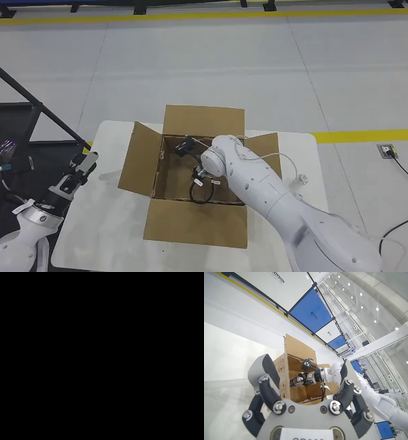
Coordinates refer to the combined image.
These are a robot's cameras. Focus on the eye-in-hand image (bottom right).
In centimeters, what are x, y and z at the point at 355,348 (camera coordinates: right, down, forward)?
(358.6, -57.7, 559.9)

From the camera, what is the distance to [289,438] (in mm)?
45

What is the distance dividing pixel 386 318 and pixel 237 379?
6.706 meters

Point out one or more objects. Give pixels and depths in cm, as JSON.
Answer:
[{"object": "can", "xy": [292, 381], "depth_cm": 45.7}, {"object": "box", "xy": [299, 348], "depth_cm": 48.6}]

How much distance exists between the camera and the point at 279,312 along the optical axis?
210.4 centimetres

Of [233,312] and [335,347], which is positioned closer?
[233,312]

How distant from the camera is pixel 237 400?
27.5 centimetres

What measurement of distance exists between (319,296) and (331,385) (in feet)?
8.271

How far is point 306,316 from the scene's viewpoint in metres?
2.570

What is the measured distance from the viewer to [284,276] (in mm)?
1528

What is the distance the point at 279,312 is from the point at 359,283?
5.706 m

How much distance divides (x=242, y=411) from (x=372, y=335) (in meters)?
7.065

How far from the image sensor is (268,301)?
1906 mm

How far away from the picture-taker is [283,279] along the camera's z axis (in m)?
1.574

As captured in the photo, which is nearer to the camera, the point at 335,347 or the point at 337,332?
the point at 337,332

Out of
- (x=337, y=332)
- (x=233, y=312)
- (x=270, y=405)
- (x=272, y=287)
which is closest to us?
(x=270, y=405)

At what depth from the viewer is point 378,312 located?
4.366 m

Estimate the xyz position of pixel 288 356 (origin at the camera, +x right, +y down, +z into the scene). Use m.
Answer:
(-0.102, 0.002, 0.408)
